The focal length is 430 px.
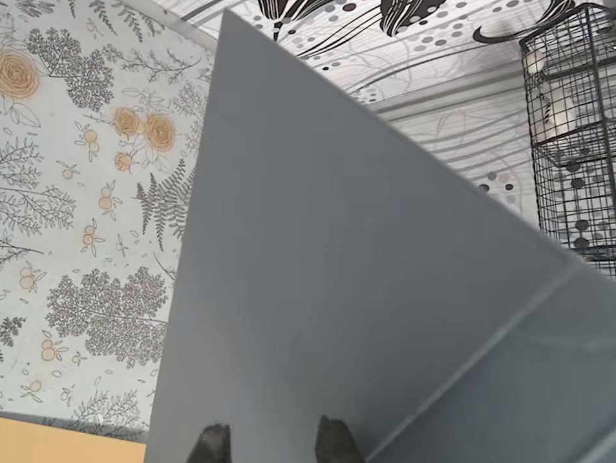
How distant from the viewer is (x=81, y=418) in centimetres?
38.0

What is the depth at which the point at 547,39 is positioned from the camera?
51.4 cm

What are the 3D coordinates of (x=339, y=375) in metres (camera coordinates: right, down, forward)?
(0.006, 0.030, 0.102)

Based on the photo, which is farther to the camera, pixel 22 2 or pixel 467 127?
pixel 467 127

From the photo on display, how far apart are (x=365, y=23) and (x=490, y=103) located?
0.255 m

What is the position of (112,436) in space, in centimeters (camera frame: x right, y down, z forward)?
(-18.1, 17.5, 40.2)

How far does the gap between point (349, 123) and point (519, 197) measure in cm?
63.2

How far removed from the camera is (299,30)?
552 mm

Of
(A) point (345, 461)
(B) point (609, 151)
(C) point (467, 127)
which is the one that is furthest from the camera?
(C) point (467, 127)

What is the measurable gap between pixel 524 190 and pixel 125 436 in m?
0.583

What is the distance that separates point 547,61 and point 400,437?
54.5cm

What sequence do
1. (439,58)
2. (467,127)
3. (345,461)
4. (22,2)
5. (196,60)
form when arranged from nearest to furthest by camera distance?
(345,461) < (22,2) < (196,60) < (439,58) < (467,127)

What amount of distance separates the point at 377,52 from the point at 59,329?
510mm

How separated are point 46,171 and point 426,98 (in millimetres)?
580

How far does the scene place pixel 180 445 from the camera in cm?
17.6

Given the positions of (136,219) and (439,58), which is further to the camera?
(439,58)

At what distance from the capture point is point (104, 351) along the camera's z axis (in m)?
0.398

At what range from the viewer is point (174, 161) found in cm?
47.0

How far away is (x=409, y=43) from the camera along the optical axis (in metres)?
0.593

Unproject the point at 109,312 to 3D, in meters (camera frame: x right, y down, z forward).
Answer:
(-0.188, 0.071, 0.403)

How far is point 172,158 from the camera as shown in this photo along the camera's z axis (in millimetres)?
468

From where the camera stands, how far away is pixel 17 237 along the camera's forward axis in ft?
1.117
